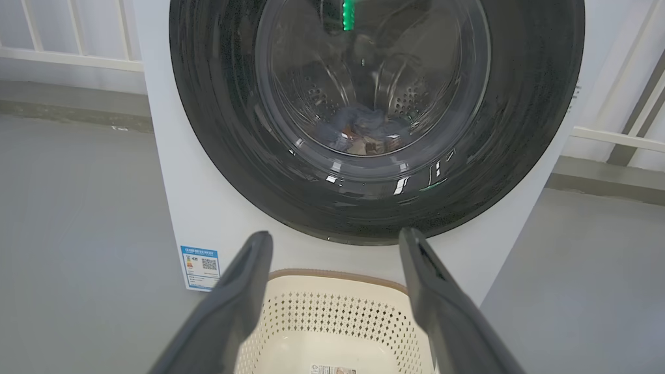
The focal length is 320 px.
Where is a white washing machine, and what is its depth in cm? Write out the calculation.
Location: (361, 77)
Endpoints: (154, 129), (570, 129)
Size in pixels = 570 - 154 = 416 px
True size ≈ 57.4 cm
Distance = focal length * true size / size in pixels = 320 * 57.4 / 416 = 44.2 cm
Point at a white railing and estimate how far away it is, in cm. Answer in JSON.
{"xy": [23, 54], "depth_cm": 111.3}
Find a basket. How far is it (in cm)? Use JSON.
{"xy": [335, 368], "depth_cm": 52.6}
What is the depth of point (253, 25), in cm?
37.5
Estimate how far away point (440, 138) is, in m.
0.44
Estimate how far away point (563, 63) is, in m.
0.34
